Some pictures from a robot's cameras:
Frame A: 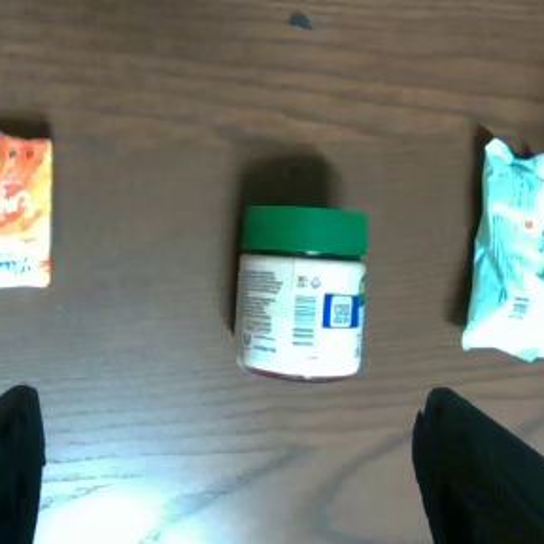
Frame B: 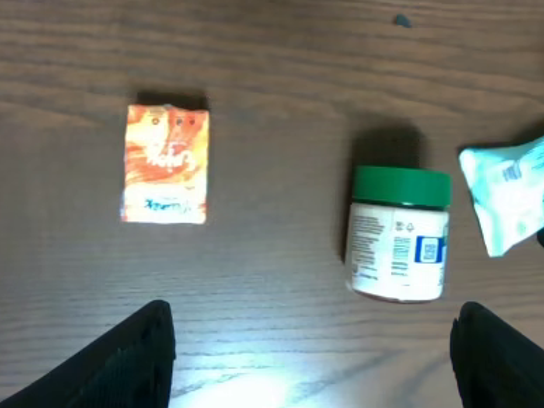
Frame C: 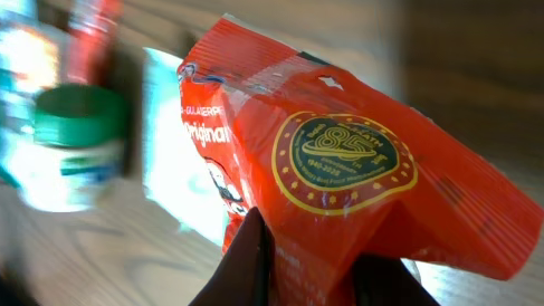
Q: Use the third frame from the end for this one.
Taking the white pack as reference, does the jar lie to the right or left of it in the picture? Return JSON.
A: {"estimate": "left"}
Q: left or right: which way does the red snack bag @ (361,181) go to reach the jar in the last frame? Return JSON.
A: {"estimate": "left"}
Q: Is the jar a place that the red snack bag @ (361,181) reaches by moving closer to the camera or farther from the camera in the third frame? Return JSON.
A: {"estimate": "farther"}
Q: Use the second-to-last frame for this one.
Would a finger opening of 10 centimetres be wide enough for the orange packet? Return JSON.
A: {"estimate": true}
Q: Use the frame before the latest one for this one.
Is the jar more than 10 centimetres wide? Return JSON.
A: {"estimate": false}
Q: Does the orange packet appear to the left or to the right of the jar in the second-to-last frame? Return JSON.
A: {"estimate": "left"}
